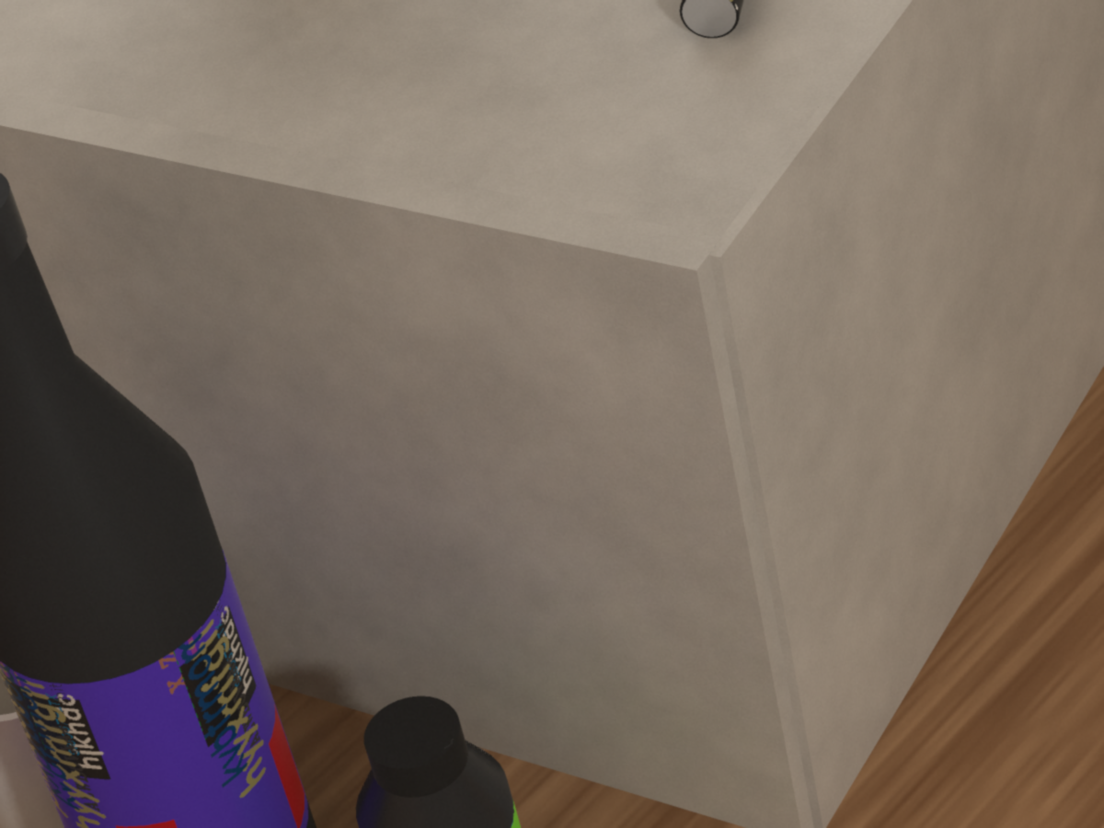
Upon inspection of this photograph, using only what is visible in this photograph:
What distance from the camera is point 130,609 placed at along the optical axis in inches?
35.48

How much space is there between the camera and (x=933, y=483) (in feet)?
3.412

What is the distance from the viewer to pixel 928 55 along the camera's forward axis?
961 millimetres

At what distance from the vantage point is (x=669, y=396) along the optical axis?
902mm

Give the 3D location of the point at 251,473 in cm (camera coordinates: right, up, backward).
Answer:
(-10.0, -2.0, -103.5)

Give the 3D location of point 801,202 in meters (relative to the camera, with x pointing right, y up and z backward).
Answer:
(0.073, 0.061, -0.903)

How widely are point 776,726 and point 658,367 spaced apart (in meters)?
0.147

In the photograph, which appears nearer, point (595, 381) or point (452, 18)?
point (595, 381)

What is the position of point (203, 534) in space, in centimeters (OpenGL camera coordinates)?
(-10.3, -3.6, -92.0)

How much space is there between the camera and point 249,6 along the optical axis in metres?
1.005

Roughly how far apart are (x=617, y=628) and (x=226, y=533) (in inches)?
6.14

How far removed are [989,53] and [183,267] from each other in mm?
268

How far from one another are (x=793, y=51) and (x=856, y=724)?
0.233 metres

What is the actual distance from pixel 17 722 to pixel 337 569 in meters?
0.119

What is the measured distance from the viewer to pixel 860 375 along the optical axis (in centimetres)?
96.7

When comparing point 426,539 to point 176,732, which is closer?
point 176,732

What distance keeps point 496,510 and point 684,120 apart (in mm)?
145

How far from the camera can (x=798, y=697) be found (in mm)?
979

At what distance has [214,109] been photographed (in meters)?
0.964

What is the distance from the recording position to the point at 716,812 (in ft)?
3.378

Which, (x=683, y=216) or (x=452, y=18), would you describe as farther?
(x=452, y=18)
